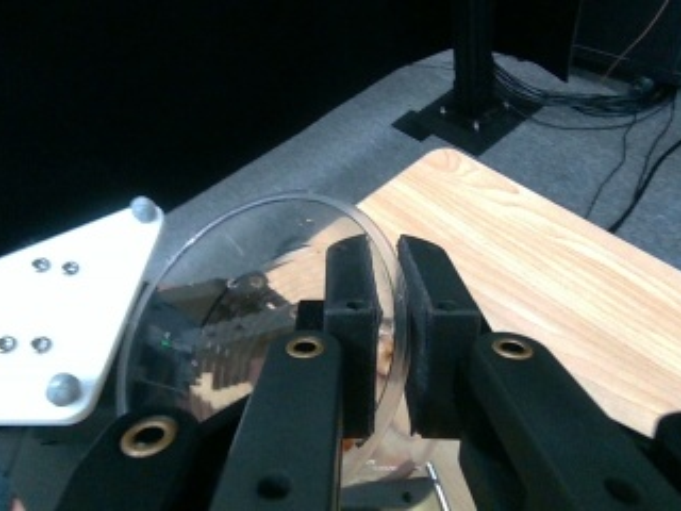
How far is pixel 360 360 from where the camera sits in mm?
78

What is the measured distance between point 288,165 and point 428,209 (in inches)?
43.89

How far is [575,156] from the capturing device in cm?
132.1

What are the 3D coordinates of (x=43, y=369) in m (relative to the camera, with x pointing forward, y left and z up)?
(0.117, 0.076, -0.029)

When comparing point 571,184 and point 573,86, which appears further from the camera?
point 573,86

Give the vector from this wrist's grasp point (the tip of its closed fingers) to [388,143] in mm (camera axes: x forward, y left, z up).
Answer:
(1404, -148, 372)

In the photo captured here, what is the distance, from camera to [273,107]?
1307 mm

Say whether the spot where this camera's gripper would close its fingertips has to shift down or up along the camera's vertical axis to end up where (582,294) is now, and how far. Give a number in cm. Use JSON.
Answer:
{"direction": "down", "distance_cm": 2.7}

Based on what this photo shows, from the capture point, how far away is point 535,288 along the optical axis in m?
0.412

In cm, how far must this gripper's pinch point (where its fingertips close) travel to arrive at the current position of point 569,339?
32.4

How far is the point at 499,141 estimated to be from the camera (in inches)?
56.21

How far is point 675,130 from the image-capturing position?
1.298 m

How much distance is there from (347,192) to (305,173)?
7.17 inches

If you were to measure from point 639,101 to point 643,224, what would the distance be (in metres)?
0.476

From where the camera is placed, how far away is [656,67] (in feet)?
4.271

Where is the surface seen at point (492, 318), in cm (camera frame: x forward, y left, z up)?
(40.2, -13.2, -5.4)

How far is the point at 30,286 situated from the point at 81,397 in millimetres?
34

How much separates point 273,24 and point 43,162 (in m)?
0.648

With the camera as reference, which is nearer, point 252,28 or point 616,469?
point 616,469

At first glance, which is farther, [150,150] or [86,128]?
[150,150]

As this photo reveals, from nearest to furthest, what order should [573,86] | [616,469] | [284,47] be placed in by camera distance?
[616,469], [284,47], [573,86]

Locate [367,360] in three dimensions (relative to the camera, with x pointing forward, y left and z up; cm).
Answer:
(7.8, -0.4, -1.8)

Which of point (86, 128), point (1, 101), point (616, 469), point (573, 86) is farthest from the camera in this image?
point (573, 86)

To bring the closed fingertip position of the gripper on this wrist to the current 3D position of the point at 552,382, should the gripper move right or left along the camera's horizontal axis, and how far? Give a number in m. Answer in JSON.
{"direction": "right", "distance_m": 0.022}

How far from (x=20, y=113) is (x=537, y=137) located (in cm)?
134.3

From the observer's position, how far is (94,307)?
0.423 feet

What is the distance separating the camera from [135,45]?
40.26 inches
